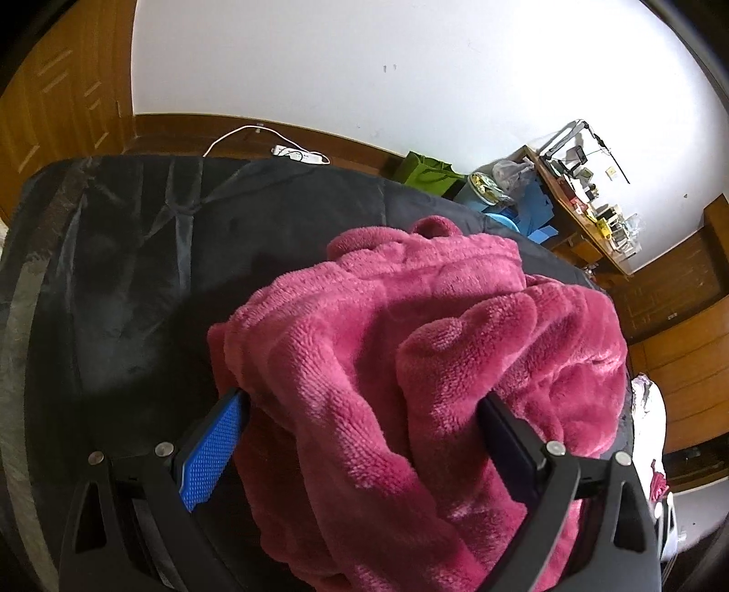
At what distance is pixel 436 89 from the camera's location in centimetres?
99.3

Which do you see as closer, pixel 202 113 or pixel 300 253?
pixel 300 253

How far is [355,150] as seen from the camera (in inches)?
54.14

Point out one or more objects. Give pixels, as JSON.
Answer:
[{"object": "fluffy magenta fleece garment", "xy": [410, 346]}, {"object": "dark grey padded bench", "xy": [114, 273]}]

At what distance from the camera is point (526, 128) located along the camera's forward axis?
1.121m

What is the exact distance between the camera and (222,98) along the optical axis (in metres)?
0.961

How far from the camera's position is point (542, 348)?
0.102 m

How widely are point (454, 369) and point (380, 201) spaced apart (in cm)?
24.3

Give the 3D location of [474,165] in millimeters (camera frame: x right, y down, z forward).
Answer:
(690, -857, 1439)

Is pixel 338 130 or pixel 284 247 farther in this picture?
pixel 338 130

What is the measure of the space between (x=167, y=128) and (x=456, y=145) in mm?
1601

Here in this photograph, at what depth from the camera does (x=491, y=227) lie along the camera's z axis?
1.180ft

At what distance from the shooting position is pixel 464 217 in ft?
1.113

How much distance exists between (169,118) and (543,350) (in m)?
1.712

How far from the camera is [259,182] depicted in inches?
9.54

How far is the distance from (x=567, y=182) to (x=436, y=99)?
2.882ft

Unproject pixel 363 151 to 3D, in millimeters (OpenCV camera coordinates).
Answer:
(21, -862, 1382)

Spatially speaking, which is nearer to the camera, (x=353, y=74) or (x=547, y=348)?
(x=547, y=348)
